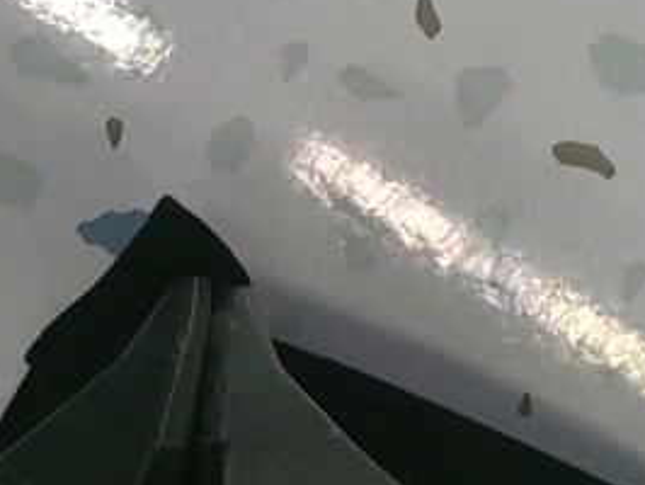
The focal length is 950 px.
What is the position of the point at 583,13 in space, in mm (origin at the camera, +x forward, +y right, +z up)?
(196, 54, 48)

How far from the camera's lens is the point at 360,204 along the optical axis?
19.7 cm

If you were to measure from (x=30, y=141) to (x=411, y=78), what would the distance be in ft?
0.26

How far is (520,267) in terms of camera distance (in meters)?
0.20

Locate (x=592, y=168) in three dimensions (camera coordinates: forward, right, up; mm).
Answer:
(201, 56, 16)

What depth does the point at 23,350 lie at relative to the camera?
0.636 feet

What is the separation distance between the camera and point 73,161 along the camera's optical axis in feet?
0.62

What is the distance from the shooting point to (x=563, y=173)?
201 millimetres

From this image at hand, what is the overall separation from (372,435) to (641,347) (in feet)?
0.20

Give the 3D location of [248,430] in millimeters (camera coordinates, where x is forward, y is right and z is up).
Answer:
(90, -7, -17)

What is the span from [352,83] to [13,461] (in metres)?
0.13

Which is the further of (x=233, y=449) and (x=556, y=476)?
(x=556, y=476)

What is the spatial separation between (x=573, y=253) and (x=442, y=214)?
29 mm

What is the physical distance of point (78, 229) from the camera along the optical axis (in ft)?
0.63

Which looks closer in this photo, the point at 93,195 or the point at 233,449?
the point at 233,449

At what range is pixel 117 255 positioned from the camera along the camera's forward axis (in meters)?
0.19

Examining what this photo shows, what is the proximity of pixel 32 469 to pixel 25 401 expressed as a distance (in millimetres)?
123

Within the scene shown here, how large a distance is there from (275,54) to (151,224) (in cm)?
4.3

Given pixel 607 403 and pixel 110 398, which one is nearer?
pixel 110 398

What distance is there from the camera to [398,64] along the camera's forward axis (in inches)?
7.64

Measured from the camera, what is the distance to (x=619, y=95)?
0.654 feet
